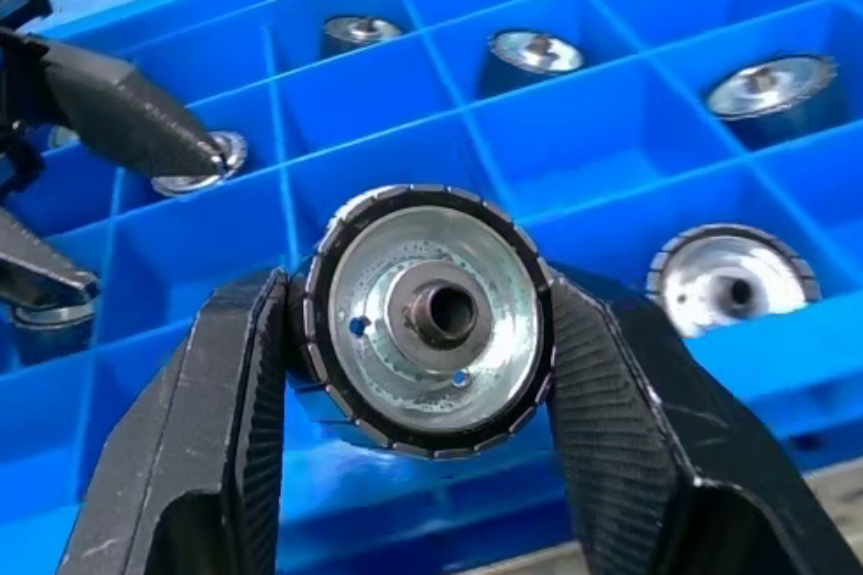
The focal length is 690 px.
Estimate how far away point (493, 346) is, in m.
0.10
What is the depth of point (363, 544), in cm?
11.3
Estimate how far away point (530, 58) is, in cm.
21.9
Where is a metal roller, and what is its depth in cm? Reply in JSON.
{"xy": [423, 332], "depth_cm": 9.7}
